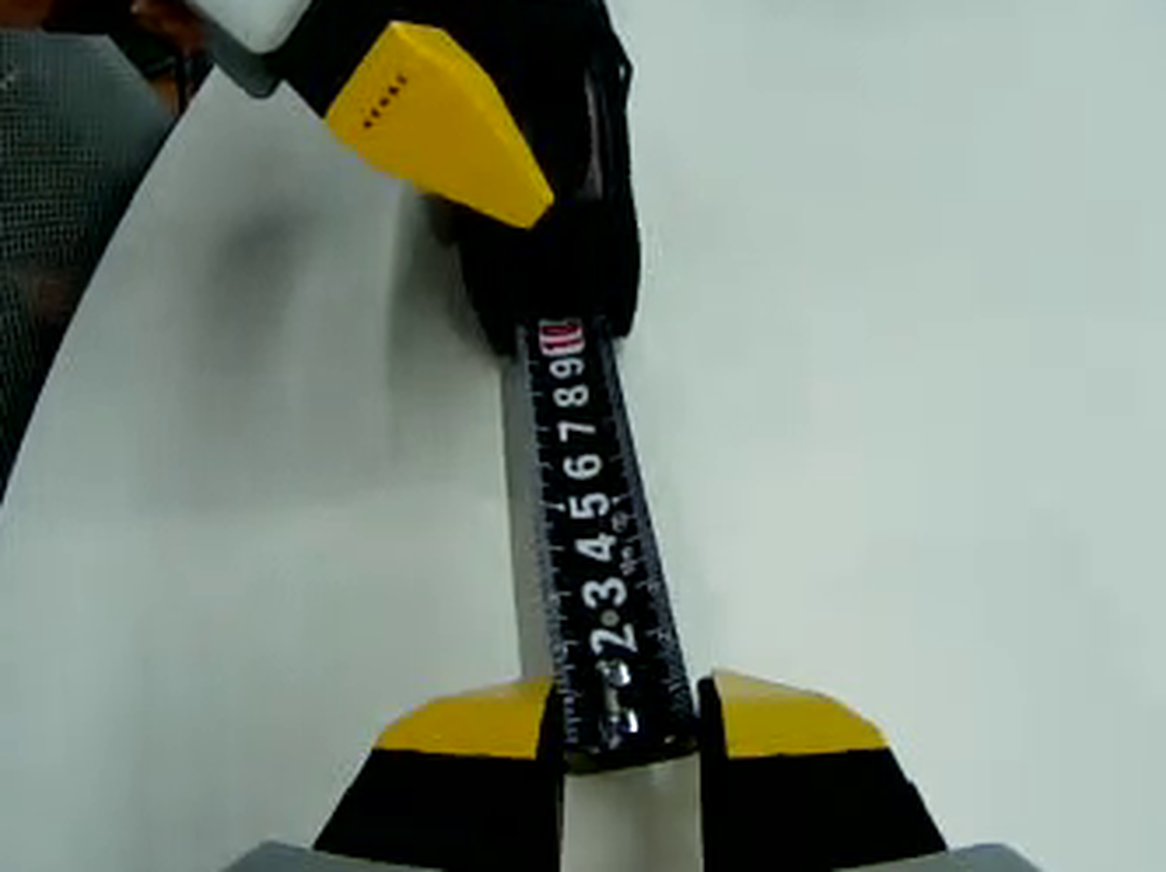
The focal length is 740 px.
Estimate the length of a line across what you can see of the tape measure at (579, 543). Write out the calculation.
Actual size ≈ 2.2 cm
Edge pixels: (536, 551), (650, 532)
Size in pixels = √((650 − 536)² + (551 − 532)²) = 116 px
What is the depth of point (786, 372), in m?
0.192
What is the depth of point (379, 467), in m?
0.177
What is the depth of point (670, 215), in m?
0.239
